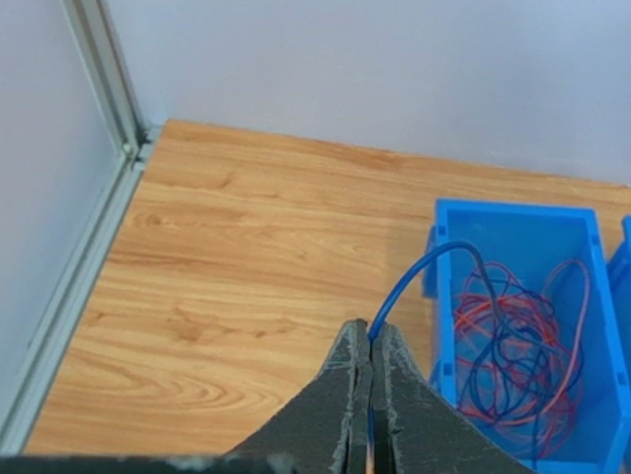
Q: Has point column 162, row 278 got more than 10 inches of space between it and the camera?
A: Yes.
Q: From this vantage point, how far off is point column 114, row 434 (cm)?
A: Roughly 58.8 centimeters.
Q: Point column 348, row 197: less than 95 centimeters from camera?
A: Yes.
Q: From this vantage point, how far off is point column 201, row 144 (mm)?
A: Roughly 790 millimeters.
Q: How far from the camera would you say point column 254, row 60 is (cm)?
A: Roughly 71.4 centimeters.
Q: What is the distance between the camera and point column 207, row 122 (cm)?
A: Roughly 80.5 centimeters.
